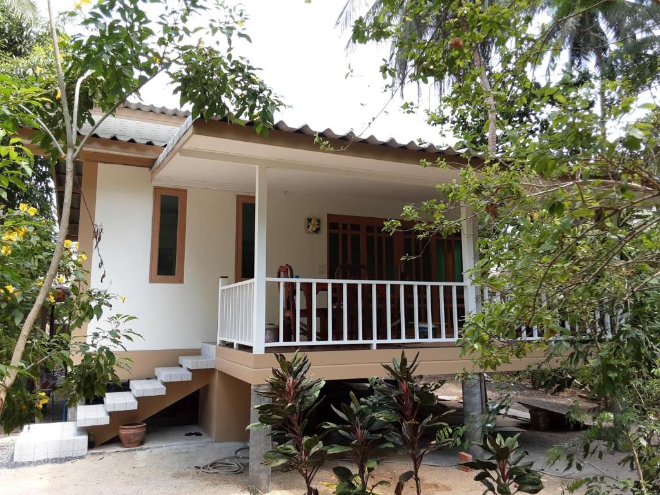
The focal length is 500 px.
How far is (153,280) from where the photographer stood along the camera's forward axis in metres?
6.84

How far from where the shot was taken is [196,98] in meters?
2.85

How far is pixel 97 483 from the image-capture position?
471cm

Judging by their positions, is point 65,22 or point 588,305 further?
point 65,22

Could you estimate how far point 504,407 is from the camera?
10.5 feet

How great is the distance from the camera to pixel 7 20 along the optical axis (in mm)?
9086

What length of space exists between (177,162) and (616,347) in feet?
16.0

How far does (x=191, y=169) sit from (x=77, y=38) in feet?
12.8

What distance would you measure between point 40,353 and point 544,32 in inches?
125

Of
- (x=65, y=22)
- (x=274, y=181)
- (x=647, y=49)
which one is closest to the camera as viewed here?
(x=274, y=181)

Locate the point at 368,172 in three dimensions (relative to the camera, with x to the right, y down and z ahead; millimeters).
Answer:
(478, -920, 6160)

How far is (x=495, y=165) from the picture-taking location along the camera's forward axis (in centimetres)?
313

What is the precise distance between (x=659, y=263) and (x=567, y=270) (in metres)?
0.61

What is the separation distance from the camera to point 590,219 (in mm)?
2348

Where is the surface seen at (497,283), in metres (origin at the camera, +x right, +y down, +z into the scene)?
(0.95, 0.20, 2.86)

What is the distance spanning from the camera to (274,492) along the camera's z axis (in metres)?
4.70

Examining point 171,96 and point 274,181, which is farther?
point 274,181

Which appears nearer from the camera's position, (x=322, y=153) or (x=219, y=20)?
(x=219, y=20)

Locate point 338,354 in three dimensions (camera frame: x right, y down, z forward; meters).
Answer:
(0.09, 1.14, 5.34)

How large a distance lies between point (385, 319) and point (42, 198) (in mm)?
7339

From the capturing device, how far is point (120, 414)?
5.93 meters

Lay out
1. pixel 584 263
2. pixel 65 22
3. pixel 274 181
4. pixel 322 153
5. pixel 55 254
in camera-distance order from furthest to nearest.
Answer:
pixel 65 22 → pixel 274 181 → pixel 322 153 → pixel 584 263 → pixel 55 254

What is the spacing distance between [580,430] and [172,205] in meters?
7.17
